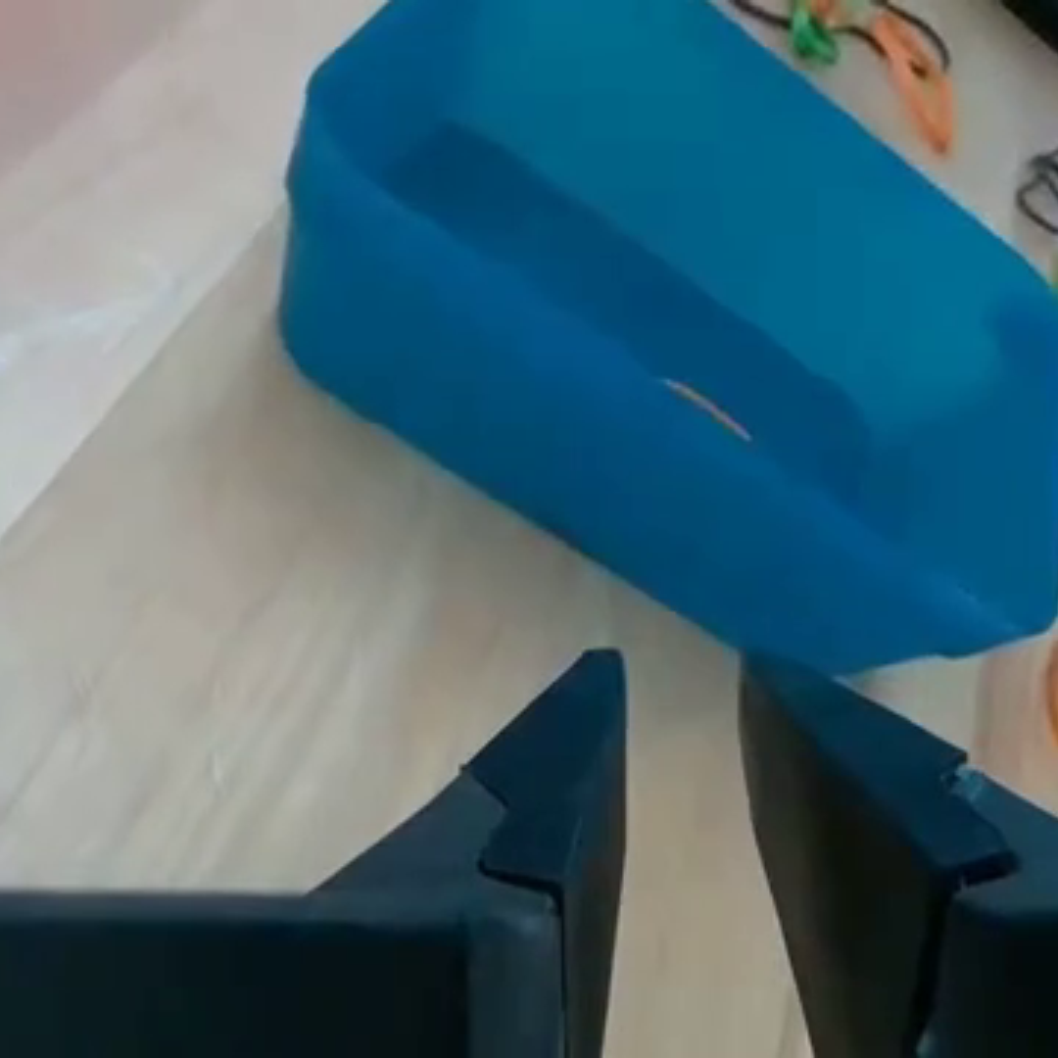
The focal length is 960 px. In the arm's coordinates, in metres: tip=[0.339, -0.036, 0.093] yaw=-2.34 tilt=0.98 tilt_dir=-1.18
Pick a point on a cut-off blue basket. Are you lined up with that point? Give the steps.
Cut-off blue basket: at (645, 292)
Where the gripper would land if lowered vertically: (387, 857)
Gap right in the image ≈ 0.058 m
Gap up in the image ≈ 0.166 m
Image right, in the arm's axes = (cos(yaw), sin(yaw)) = (cos(-2.34), sin(-2.34)) = (-0.696, -0.718)
Image up, in the arm's axes = (-sin(yaw), cos(yaw)) = (0.718, -0.696)
Move = gap right × image right + gap up × image up = 0.058 × (-0.696, -0.718) + 0.166 × (0.718, -0.696) = (0.079, -0.157) m
New position = tip + move = (0.339, -0.036) + (0.079, -0.157) = (0.418, -0.193) m
Length of the move = √(0.079² + (-0.157)²) = 0.176 m
Lined up (within 0.02 m)? 0.176 ≥ 0.02, so no
